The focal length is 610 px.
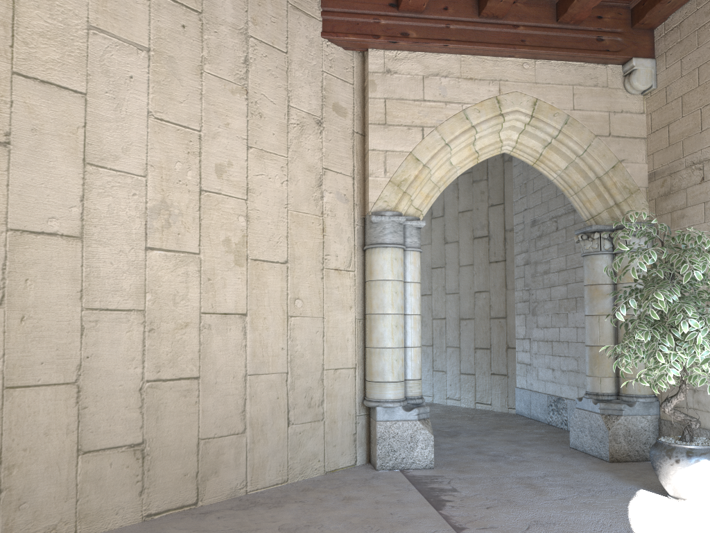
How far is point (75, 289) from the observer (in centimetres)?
282

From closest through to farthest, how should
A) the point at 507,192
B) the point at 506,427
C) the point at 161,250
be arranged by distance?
the point at 161,250
the point at 506,427
the point at 507,192

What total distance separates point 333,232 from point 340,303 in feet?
1.60

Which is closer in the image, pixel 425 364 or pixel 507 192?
pixel 507 192

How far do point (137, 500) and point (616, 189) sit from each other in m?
3.83

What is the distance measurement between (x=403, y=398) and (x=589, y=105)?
2574 millimetres

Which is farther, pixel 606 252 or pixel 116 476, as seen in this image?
pixel 606 252

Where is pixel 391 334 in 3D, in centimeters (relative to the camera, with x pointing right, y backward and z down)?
(25, -420, 27)

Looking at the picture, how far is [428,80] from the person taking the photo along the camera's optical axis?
4.41 meters

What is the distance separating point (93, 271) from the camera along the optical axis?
289 cm

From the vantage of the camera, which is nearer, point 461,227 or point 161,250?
point 161,250

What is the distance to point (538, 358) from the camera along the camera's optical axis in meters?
6.44

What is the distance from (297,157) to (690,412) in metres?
3.12

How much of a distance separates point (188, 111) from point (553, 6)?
2.81 meters

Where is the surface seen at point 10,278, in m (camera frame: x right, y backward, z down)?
(-1.46, -2.61, -0.07)

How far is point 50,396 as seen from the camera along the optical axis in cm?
272

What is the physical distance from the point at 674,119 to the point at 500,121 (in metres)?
1.19

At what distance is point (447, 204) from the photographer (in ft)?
26.2

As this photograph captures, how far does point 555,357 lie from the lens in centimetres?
607

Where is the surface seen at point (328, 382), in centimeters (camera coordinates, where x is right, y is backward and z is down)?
(-17, -410, 58)

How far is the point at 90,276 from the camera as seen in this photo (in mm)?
2878

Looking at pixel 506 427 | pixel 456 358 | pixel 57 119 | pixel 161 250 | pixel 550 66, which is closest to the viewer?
pixel 57 119

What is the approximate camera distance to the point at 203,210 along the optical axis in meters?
3.38
